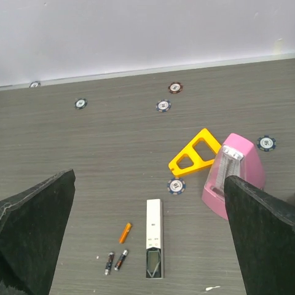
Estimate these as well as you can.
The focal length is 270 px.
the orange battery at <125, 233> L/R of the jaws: left
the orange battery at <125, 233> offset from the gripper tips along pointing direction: 133 millimetres
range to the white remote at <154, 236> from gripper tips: 402 millimetres
